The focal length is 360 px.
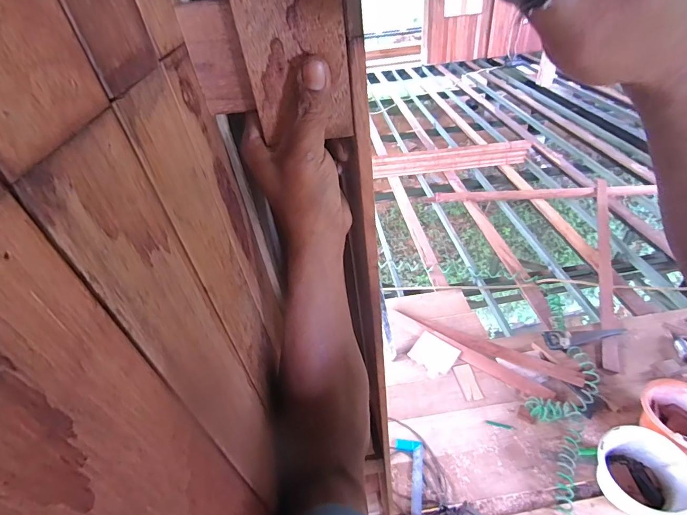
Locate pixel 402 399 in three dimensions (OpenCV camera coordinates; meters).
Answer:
(0.263, 0.630, 1.582)

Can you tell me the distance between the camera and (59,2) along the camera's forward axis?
0.128m

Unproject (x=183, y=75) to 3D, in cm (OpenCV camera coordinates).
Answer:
(-9.6, -11.0, 22.8)

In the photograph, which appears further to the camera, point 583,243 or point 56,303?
point 583,243

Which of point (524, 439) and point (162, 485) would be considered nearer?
point (162, 485)

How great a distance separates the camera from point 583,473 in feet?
4.068

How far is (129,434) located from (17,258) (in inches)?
2.80

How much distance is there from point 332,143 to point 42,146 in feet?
0.669

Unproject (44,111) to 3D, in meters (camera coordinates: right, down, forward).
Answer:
(-0.089, -0.043, 0.114)

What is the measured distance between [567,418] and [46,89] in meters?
1.738

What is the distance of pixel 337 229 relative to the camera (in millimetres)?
293

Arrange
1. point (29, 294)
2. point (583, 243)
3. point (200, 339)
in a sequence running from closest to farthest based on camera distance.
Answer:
point (29, 294), point (200, 339), point (583, 243)

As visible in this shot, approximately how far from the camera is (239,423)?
23.6 centimetres

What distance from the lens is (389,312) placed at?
6.558ft

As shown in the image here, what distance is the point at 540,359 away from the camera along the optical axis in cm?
159.6

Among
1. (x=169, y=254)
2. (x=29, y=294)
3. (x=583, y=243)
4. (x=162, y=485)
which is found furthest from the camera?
(x=583, y=243)

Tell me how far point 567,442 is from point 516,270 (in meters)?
1.084

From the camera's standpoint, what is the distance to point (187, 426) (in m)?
0.169

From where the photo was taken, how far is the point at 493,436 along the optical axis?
1408 millimetres

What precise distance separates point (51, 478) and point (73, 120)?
0.353 feet

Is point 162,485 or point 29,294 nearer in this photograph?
point 29,294

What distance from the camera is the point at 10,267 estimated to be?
95 mm

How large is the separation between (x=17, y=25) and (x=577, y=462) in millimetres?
1693
